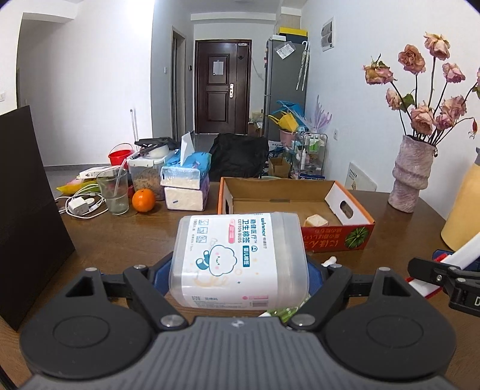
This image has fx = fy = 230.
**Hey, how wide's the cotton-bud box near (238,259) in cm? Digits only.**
7.6

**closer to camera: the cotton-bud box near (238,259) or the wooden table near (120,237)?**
cotton-bud box

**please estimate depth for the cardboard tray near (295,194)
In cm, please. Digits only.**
62.1

